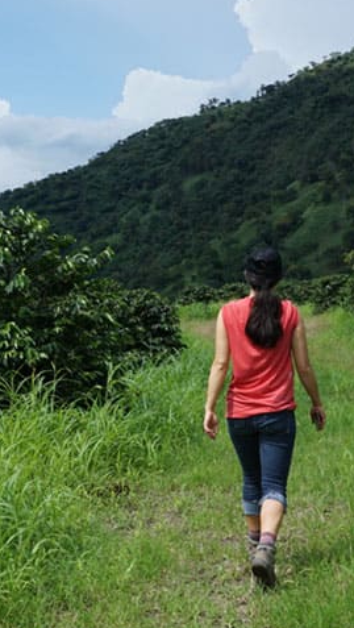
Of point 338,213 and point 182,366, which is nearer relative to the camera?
point 182,366

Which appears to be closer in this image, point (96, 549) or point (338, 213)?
point (96, 549)

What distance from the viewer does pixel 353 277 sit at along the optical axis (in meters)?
19.0

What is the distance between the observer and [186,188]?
234 feet

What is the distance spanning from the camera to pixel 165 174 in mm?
75046

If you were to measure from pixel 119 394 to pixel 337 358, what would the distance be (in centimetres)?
588

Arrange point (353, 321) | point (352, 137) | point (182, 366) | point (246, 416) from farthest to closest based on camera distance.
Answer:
1. point (352, 137)
2. point (353, 321)
3. point (182, 366)
4. point (246, 416)

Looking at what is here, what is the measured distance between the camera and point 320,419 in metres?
4.57

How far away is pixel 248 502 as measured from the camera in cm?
450

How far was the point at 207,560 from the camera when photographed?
4680 mm

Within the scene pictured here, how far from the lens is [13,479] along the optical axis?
4890mm

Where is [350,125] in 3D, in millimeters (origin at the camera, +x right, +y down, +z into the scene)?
(14611, -15861, 66696)

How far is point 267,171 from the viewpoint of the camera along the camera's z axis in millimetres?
68988

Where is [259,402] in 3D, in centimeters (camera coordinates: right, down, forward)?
(45, 48, 430)

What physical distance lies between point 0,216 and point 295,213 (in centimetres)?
5274

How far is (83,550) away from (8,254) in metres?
3.96

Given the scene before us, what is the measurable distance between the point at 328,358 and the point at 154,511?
7.77 meters

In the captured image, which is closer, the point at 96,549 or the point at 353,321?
the point at 96,549

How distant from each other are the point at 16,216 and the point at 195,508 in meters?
4.16

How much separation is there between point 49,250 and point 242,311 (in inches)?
172

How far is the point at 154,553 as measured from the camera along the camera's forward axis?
4643 mm

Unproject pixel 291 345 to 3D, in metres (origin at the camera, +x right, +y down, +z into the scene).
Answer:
(0.64, 0.18, 4.40)

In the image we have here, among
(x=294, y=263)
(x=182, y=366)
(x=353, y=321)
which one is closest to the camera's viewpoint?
(x=182, y=366)
